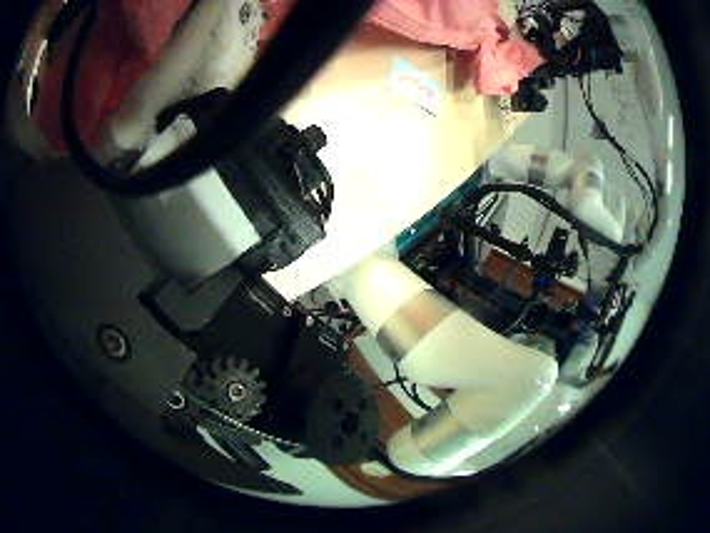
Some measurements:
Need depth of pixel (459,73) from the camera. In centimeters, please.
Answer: 14.9cm
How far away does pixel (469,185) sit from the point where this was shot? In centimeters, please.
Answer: 39.2cm
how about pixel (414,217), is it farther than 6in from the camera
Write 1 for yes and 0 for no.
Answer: 1
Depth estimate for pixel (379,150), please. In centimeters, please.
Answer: 16.6cm
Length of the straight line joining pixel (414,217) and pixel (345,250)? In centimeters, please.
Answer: 11.3cm
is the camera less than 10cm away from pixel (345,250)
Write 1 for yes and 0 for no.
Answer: 0
